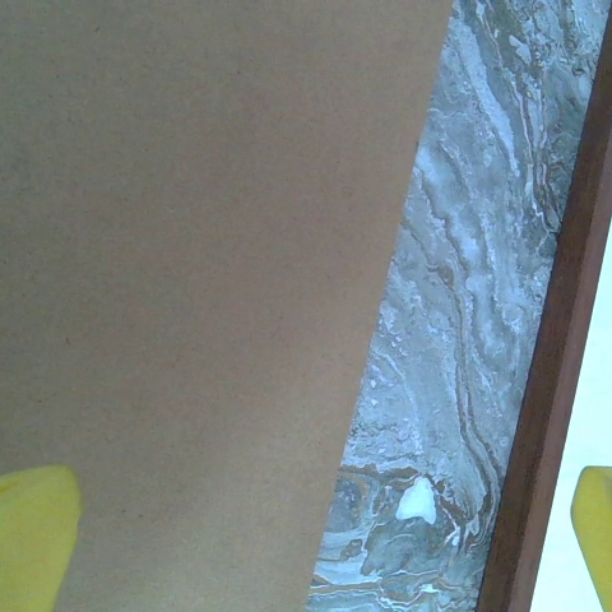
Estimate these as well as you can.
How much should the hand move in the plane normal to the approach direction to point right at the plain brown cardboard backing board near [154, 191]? Left: 4.9 centimetres, up: 4.0 centimetres.
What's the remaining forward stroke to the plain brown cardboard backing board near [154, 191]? Approx. 7.3 centimetres.
